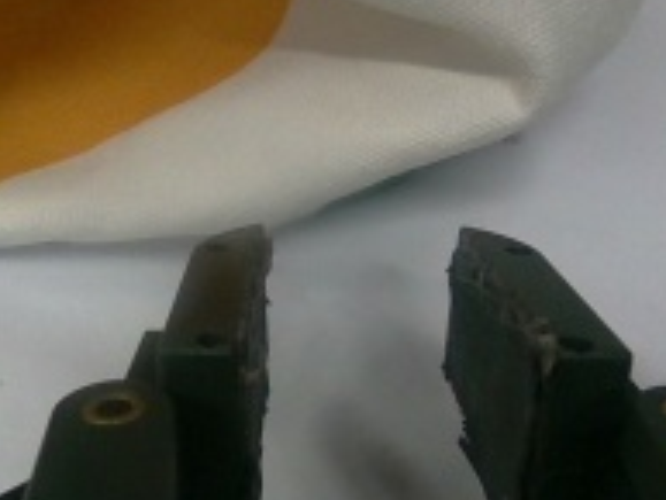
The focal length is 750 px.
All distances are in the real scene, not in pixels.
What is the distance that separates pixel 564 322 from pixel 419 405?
0.190ft

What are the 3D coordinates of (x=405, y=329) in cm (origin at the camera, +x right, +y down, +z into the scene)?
(1.3, 1.5, 14.1)

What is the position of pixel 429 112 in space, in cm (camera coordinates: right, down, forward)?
(1.6, -2.3, 12.9)

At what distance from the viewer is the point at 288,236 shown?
153 mm

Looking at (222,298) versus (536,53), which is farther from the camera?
(536,53)

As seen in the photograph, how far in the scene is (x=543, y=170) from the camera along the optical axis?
161 mm

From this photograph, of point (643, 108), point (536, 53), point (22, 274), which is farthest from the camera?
point (643, 108)

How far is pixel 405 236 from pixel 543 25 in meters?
0.05

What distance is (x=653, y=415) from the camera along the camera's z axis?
0.237 ft

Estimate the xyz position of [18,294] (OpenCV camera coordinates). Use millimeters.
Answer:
(-62, 9, 144)

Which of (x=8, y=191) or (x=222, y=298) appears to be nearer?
(x=222, y=298)

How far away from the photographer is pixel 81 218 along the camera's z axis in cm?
13.3

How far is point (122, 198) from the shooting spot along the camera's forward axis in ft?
0.43

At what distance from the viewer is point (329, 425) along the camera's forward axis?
0.429 ft

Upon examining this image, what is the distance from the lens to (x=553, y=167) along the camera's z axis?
16.2 centimetres

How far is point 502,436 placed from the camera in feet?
0.27

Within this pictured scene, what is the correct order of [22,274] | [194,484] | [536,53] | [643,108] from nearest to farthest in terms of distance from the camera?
[194,484] → [536,53] → [22,274] → [643,108]

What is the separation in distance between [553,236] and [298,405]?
62mm

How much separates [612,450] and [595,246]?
82mm

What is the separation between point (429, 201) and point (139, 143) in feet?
0.20

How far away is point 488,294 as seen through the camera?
0.290ft

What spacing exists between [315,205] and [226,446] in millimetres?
67

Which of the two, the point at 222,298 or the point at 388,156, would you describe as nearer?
the point at 222,298
